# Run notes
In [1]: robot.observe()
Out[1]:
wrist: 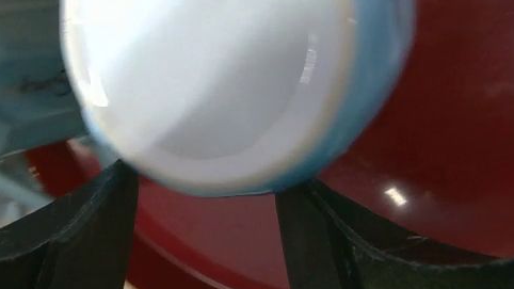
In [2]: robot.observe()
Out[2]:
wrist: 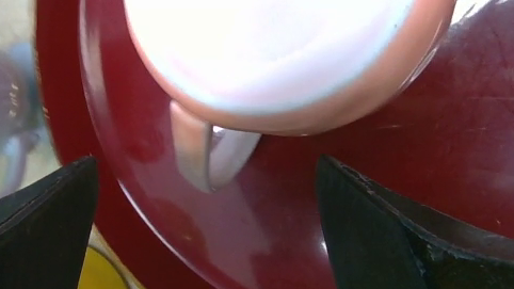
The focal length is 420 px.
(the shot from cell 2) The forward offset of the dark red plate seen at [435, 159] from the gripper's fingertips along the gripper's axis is 1 centimetre.
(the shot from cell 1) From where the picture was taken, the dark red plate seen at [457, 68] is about 15 centimetres away.
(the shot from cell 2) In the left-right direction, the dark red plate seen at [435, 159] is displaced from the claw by 9 centimetres right.
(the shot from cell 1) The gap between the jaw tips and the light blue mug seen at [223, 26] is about 6 centimetres.
